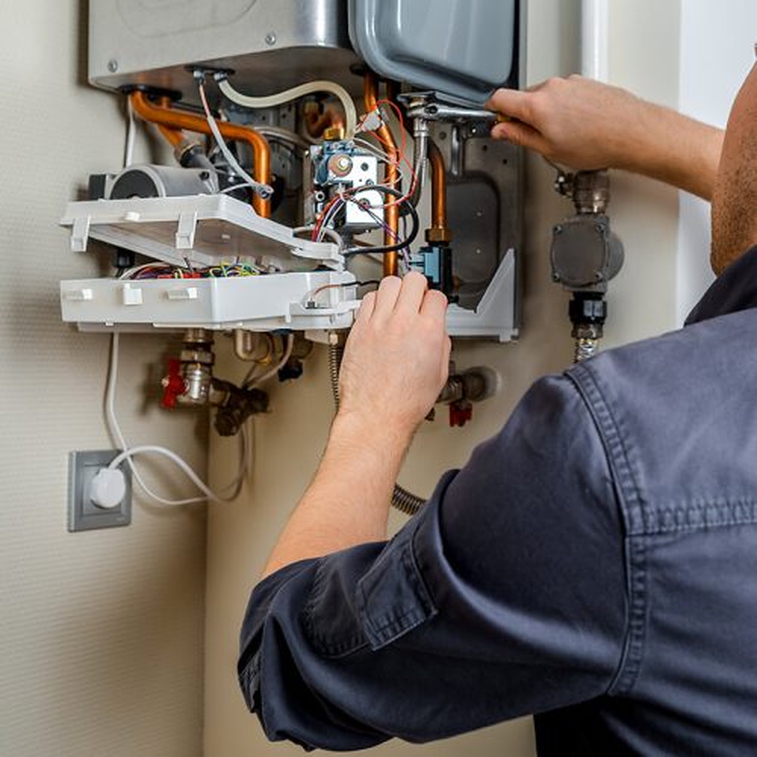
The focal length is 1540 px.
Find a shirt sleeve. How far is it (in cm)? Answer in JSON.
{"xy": [454, 598], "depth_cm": 107.2}
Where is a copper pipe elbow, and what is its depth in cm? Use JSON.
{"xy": [202, 127], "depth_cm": 163.8}
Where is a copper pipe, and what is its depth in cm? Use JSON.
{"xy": [386, 176], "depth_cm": 155.3}
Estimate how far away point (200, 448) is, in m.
1.870
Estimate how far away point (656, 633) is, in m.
1.062
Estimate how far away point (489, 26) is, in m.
1.549
